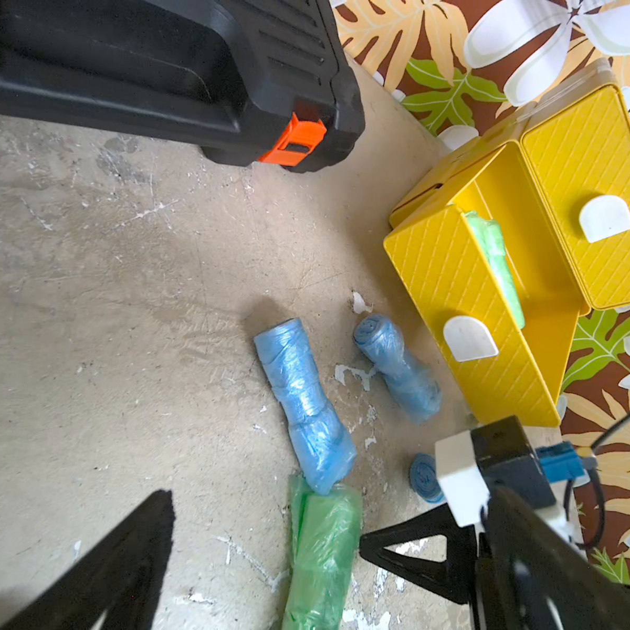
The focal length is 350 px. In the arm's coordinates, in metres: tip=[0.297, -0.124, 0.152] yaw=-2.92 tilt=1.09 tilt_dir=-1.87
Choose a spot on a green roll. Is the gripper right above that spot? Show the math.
Green roll: pixel (326, 517)
Going straight down, the gripper lands at: (153, 490)
Offset right in the picture ~ 0.100 m
Offset up in the picture ~ -0.017 m
Picture right, in the arm's axes = (cos(yaw), sin(yaw)) = (cos(-2.92), sin(-2.92)) = (-0.976, -0.220)
Picture up, in the arm's axes = (-sin(yaw), cos(yaw)) = (0.220, -0.976)
Move = offset right * picture right + offset up * picture up = 0.100 * (-0.976, -0.220) + (-0.017) * (0.220, -0.976) = (-0.101, -0.005) m
Goal = tip + move = (0.297, -0.124) + (-0.101, -0.005) = (0.196, -0.129) m
Distance to move = sqrt((-0.101)**2 + (-0.005)**2) = 0.101 m
Lined up (within 0.02 m)? 0.101 >= 0.02, so no
